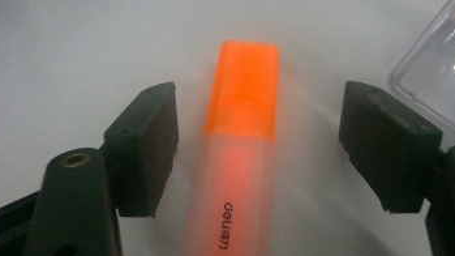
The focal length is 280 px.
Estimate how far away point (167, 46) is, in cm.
13.0
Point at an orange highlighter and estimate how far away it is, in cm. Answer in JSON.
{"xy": [227, 231], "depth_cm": 7.9}
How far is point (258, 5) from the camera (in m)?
0.143
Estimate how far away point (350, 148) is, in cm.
9.9
